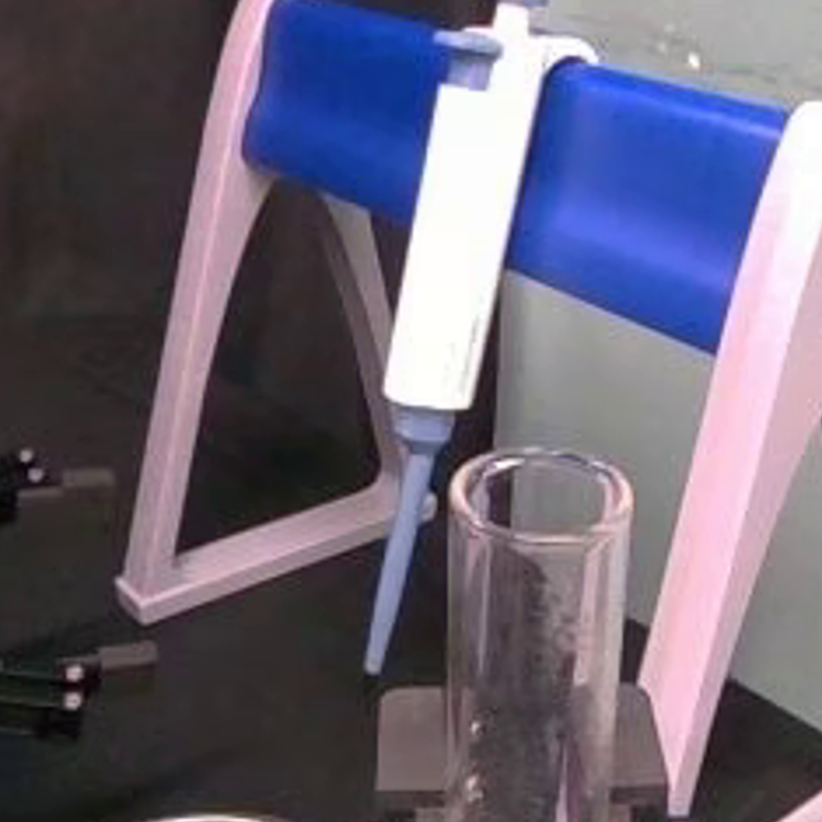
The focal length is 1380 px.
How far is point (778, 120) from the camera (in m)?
0.376
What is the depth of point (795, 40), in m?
0.839
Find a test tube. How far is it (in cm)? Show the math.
Pixel: (540, 515)
Edges: (449, 733), (613, 736)
Span in pixels = sqrt((613 - 449)^2 + (736 - 733)^2) = 164 px
True span ≈ 1.7 cm
Distance = focal length * true span / span in pixels = 1380 * 1.7 / 164 = 14.3 cm
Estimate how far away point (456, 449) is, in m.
1.050
